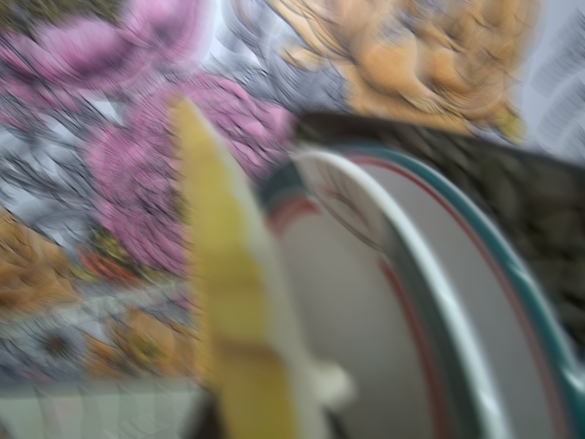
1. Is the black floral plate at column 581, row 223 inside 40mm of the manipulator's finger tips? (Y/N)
N
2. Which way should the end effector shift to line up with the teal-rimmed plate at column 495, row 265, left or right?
From what I can see, right.
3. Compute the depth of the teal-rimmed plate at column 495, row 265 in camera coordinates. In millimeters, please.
Close to 76mm.
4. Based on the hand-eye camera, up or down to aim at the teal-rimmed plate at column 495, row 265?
Up.
